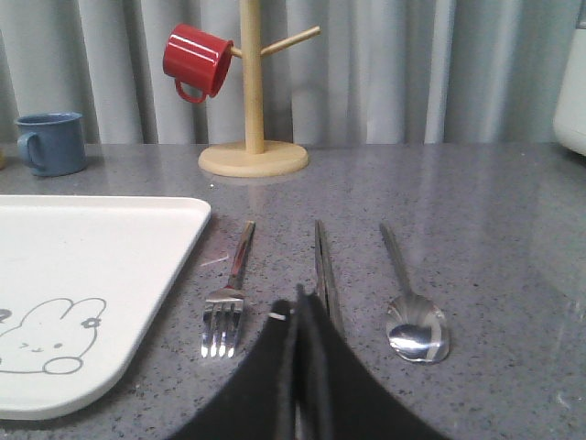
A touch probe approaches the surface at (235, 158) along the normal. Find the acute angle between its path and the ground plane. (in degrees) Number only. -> 89
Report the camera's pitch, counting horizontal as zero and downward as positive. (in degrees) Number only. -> 24
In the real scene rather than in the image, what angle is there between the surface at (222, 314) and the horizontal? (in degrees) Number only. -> 18
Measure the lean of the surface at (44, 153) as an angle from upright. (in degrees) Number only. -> 2
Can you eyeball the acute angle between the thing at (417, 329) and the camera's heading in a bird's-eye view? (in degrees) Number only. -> 8
